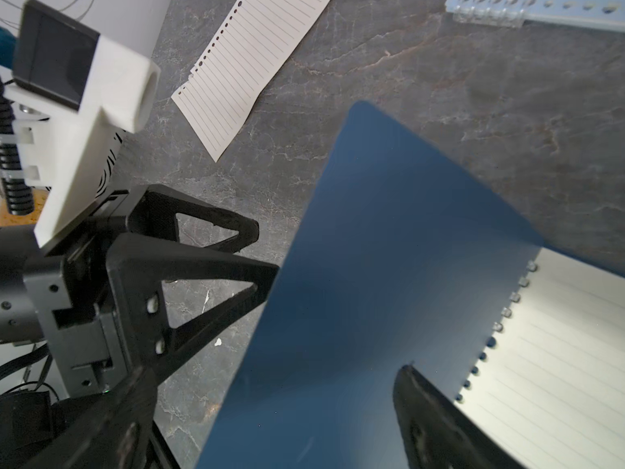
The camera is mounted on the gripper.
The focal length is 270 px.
- Find: distance between gripper tips and the smaller lined page at (271, 18). In meters, please.
- My estimate: 0.349 metres.
